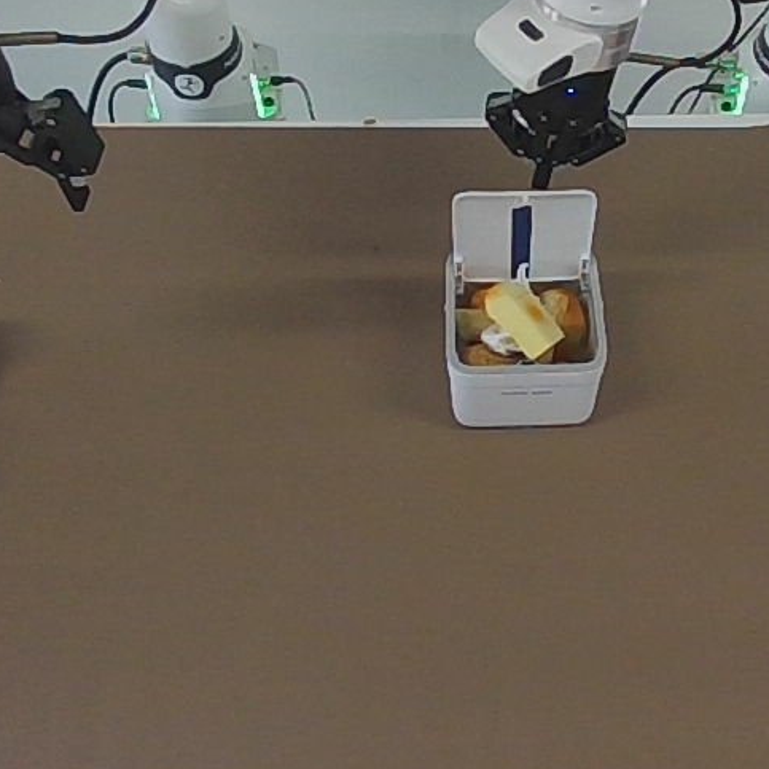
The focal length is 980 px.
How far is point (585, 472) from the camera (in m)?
0.97
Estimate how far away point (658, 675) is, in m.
0.85
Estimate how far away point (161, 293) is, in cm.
108.3
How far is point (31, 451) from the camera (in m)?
0.97
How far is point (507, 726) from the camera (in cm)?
82.6
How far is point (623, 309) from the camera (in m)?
1.09
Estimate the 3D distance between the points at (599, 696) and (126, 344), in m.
0.60
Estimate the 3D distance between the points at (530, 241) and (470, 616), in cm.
35.5
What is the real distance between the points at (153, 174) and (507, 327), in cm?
53.8
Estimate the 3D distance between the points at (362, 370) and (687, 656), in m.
0.43
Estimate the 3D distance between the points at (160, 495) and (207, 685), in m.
0.19
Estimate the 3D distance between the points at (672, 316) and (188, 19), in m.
0.70
